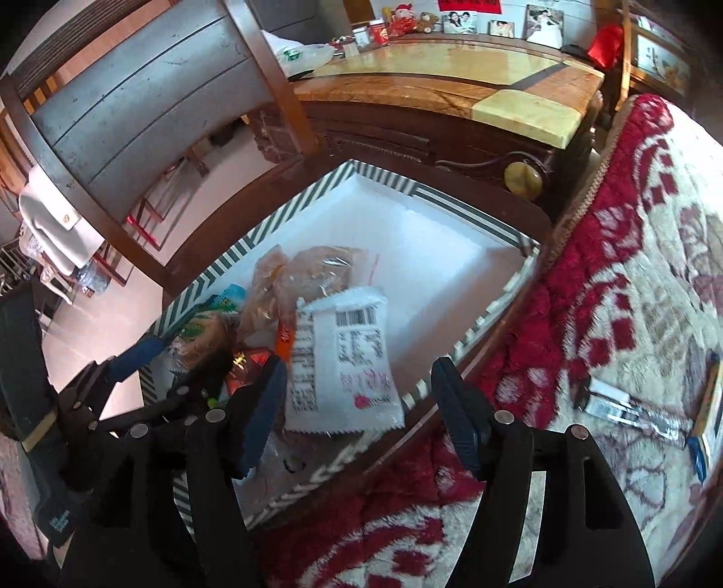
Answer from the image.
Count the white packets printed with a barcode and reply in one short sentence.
There is one white packet printed with a barcode.
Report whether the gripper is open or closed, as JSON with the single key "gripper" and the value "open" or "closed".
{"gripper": "open"}
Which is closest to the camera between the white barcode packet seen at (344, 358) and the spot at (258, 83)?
white barcode packet seen at (344, 358)
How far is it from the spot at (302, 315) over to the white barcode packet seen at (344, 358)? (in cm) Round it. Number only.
4
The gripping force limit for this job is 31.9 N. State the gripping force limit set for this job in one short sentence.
The gripping force limit is 31.9 N.
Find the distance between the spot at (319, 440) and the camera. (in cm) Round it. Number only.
14
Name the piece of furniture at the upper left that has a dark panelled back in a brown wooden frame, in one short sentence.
It is a wooden chair.
